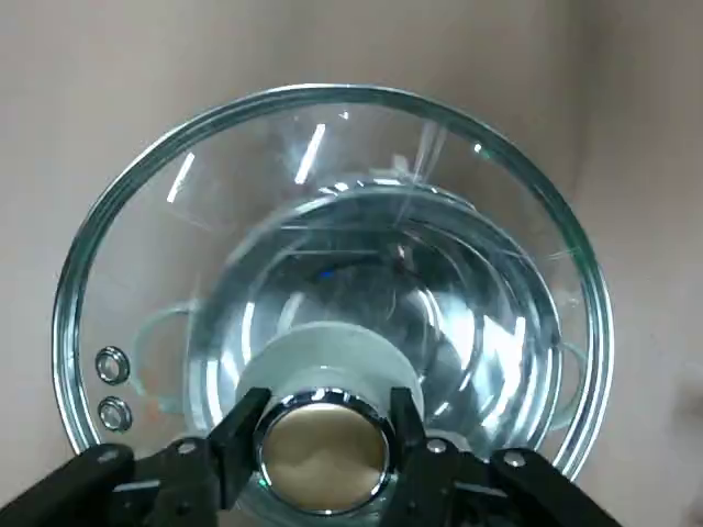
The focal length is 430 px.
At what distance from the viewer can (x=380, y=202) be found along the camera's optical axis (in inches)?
8.73

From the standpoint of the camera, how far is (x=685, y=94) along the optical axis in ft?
1.305

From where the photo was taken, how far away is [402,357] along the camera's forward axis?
0.165 meters

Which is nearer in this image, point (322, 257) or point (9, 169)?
point (322, 257)

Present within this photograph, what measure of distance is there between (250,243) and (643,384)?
0.441 m

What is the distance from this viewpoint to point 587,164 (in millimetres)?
396

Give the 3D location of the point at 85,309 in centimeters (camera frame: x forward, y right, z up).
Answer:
(18.4, -11.7, -1.7)

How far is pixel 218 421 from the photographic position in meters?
0.222

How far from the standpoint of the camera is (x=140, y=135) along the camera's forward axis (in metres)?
0.341

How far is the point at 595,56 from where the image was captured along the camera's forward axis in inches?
14.99

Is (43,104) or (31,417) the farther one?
(31,417)

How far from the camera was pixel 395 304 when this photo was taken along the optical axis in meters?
0.235

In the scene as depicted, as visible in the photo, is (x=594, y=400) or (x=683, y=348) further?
(x=683, y=348)

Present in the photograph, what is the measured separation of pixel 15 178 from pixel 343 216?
0.286 m

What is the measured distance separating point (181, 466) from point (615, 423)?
48.5 centimetres

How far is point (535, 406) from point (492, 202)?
153mm

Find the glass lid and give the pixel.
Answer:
[328,176]

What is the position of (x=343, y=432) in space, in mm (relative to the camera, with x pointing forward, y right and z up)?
(128, -3, -49)
